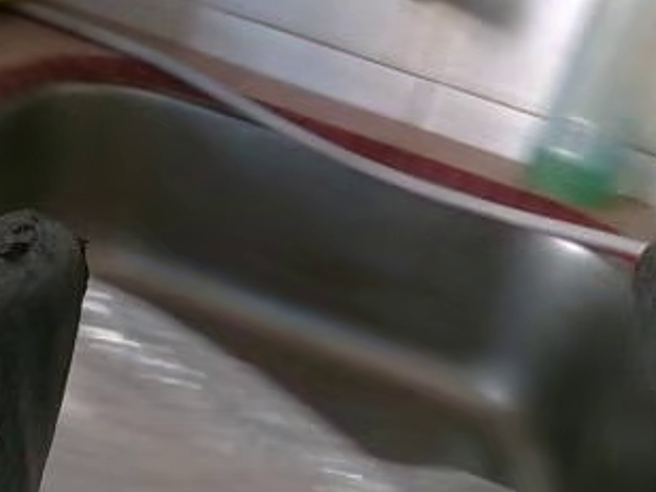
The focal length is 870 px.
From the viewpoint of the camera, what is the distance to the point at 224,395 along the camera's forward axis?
223 millimetres

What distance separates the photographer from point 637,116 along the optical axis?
1.862 feet

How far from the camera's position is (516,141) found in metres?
0.640

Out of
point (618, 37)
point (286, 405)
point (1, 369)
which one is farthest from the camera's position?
point (618, 37)

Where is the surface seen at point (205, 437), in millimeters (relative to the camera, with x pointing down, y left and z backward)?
(47, 30, -209)

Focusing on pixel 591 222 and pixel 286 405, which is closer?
pixel 286 405

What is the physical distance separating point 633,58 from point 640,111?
39 mm

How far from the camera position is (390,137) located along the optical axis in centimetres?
61.0

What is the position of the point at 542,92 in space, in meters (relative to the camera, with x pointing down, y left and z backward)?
(-0.112, -0.153, -0.623)

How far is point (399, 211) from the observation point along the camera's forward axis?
569mm

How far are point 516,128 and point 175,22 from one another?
27.1cm

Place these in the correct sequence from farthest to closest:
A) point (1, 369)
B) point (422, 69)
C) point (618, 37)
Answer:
point (422, 69) > point (618, 37) > point (1, 369)

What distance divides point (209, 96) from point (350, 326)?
189 mm

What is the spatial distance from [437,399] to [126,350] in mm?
401

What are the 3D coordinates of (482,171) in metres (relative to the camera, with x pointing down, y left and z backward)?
(-0.053, -0.106, -0.602)

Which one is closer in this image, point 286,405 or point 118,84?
point 286,405

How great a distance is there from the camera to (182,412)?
0.214m

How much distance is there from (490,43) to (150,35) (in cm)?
25.8

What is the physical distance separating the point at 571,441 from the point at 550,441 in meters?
0.025

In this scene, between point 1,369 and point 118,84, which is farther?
point 118,84

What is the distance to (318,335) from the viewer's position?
0.611 m

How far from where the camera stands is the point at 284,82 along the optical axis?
25.59 inches

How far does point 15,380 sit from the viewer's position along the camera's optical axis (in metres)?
0.075
